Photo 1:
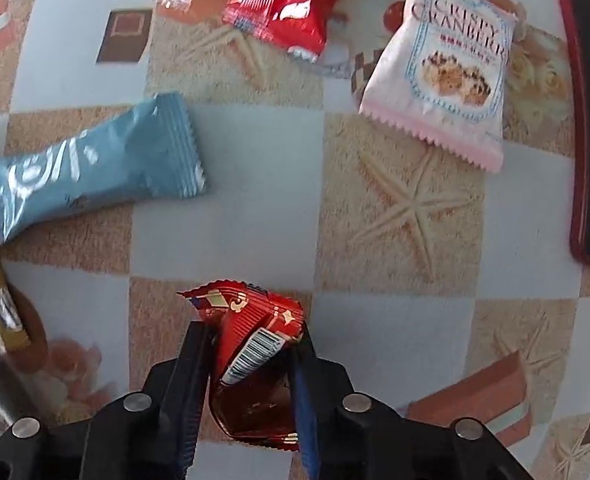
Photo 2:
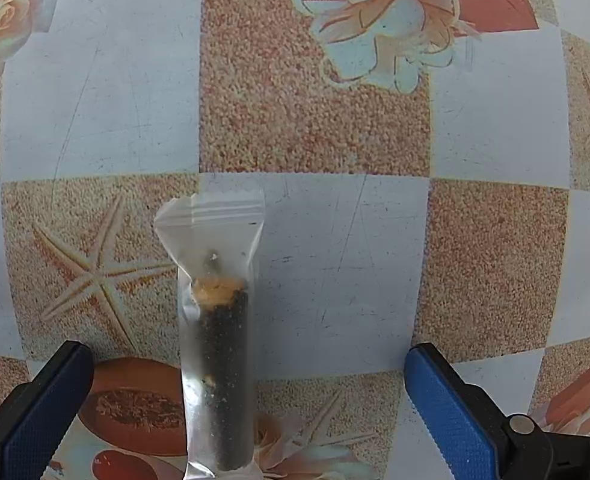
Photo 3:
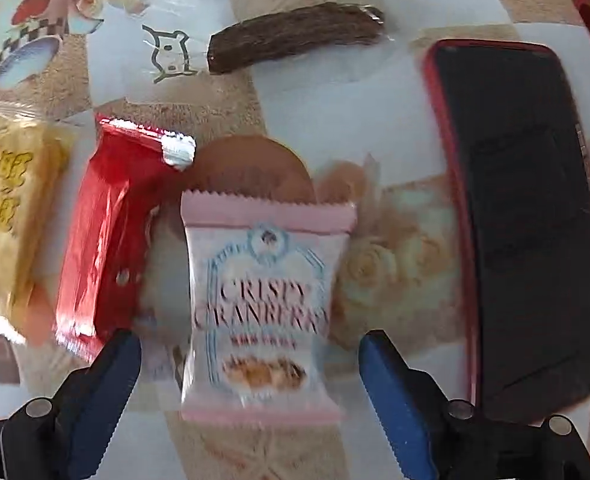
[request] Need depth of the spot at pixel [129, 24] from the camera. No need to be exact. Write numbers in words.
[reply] fourteen centimetres
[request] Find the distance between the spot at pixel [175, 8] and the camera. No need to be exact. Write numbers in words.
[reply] fourteen centimetres
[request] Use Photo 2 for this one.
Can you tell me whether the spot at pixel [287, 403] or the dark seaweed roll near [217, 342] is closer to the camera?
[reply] the dark seaweed roll near [217, 342]
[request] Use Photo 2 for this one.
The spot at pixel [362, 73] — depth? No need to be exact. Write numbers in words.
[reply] twelve centimetres
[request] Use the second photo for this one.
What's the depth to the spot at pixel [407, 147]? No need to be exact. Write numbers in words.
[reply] twelve centimetres
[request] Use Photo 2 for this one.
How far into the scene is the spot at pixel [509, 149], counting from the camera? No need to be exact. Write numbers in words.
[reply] thirteen centimetres
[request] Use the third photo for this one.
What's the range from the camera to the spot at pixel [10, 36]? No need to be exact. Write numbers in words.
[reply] fourteen centimetres
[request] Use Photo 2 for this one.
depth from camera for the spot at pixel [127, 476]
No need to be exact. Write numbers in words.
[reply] twelve centimetres
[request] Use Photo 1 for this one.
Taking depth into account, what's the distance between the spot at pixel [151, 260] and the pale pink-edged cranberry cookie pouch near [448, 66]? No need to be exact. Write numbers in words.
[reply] fourteen centimetres
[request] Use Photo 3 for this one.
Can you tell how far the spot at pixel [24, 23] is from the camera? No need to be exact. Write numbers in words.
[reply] fourteen centimetres
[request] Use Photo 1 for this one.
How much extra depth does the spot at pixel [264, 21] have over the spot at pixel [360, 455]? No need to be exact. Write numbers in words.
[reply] six centimetres
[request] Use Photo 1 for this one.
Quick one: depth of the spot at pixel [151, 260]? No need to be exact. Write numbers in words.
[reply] fourteen centimetres
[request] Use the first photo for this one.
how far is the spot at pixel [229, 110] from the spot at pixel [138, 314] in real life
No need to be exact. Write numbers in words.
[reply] nine centimetres
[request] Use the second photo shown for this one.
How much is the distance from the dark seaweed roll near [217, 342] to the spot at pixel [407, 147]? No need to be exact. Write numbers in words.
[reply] nine centimetres
